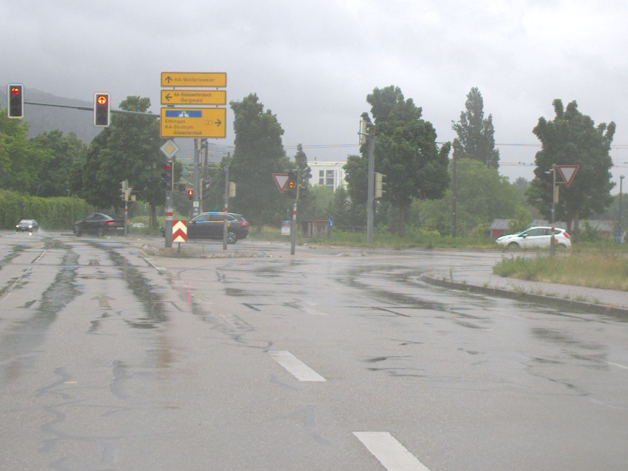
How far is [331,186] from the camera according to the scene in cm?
6016

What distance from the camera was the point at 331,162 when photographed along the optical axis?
60118 millimetres

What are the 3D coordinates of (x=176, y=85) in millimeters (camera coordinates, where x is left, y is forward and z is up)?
(5380, 60046, 5833)

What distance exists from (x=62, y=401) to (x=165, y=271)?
4827 cm

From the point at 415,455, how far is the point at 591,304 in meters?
18.4

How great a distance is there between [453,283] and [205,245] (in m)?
16.7

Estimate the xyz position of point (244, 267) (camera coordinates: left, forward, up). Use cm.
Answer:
(273, 6040, -126)

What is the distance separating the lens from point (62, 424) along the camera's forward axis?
10.8 metres

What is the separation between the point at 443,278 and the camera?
39.9 m

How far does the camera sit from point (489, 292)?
33.8 metres

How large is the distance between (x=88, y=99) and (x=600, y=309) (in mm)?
36132

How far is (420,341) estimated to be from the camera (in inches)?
732

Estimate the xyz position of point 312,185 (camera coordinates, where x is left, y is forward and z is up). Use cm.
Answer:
(6, 6006, 192)

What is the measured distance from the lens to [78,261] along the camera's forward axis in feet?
196

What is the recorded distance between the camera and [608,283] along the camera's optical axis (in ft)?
108

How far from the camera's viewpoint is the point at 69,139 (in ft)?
195

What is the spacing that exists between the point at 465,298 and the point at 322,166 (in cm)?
2400

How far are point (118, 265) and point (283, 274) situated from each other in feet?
21.2
